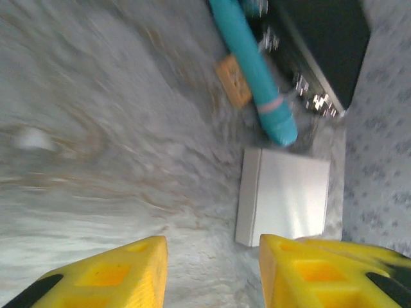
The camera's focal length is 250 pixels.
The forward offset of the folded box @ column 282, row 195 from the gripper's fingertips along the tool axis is 9.3 in.
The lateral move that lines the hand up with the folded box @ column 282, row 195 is 4.1 in right.
